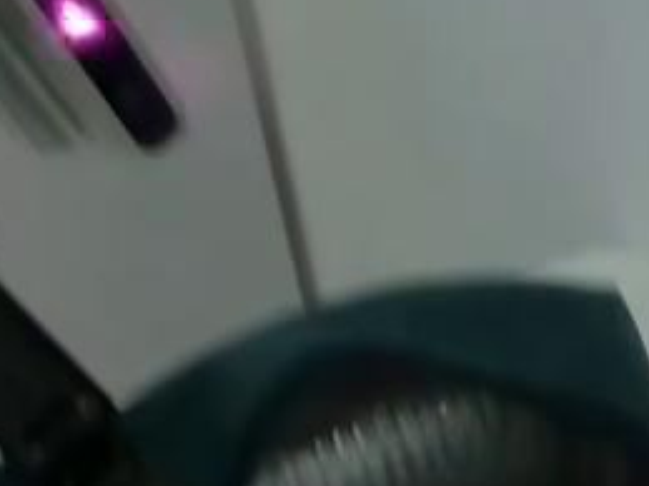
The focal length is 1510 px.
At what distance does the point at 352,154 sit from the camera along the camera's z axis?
1.286 metres

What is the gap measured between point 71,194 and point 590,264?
76.2 cm

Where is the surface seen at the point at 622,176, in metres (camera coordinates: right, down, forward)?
(0.167, -0.037, 0.849)

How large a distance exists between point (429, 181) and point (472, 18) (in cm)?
19.2

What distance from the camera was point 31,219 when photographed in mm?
1511

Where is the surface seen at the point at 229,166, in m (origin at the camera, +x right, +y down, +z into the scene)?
(-0.095, -0.077, 1.527)

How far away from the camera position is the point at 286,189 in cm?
153.0

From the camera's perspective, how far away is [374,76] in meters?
1.171

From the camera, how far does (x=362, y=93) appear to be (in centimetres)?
121.2

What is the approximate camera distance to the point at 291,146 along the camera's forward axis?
146.2cm

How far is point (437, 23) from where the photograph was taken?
3.323 feet

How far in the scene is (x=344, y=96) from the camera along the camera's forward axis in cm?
125.8

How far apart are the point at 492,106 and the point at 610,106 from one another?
0.492 ft

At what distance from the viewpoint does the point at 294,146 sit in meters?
1.452

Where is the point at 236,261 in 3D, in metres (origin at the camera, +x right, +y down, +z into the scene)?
(-0.090, 0.019, 1.564)

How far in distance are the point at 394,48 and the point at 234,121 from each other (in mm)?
430
